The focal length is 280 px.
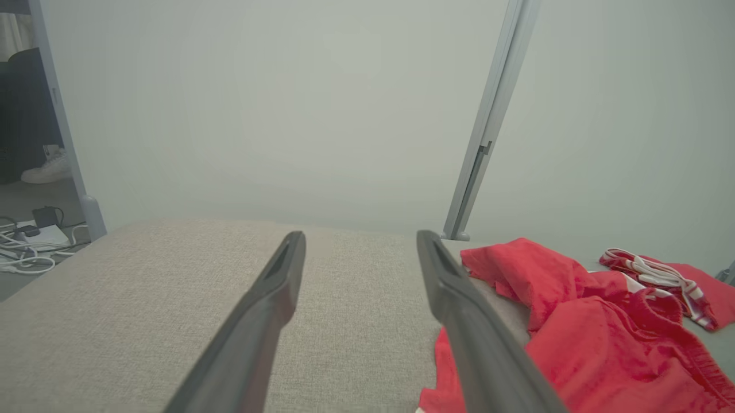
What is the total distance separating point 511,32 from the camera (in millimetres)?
584

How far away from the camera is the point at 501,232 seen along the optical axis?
0.783 metres

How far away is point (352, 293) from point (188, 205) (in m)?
0.561

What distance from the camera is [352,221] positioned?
730 mm

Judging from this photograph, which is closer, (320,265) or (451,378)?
(451,378)

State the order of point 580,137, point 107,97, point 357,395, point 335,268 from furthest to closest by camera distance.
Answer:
point 580,137, point 107,97, point 335,268, point 357,395

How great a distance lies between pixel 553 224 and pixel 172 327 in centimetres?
86.6

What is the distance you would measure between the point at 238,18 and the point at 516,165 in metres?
0.693

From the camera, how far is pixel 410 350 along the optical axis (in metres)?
0.254

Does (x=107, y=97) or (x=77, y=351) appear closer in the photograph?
(x=77, y=351)

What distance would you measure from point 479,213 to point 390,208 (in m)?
0.244

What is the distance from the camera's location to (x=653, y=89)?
630 mm

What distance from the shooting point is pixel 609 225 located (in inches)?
30.56

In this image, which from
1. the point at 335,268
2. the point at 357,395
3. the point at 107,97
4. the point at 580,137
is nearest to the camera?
the point at 357,395

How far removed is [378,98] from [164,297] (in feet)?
1.685

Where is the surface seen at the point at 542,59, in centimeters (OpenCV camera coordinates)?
(38.4, -31.0, 60.8)

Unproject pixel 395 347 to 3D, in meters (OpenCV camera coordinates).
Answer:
(0.026, 0.132, 0.256)

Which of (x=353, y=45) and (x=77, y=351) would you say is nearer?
(x=77, y=351)

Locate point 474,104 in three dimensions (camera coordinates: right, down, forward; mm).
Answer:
(241, -216, 633)

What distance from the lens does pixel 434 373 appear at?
23.6 cm

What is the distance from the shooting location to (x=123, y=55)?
1.744 ft

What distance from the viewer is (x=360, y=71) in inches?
23.11

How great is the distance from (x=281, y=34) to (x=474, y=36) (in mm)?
388
